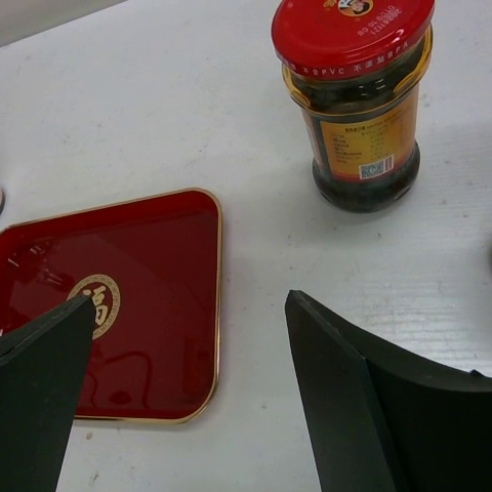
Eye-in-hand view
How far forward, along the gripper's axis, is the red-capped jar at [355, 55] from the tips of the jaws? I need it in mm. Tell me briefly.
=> Estimated 77 mm.
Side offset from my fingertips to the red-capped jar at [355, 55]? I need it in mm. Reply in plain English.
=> 65 mm to the right to line up with the red-capped jar at [355, 55].
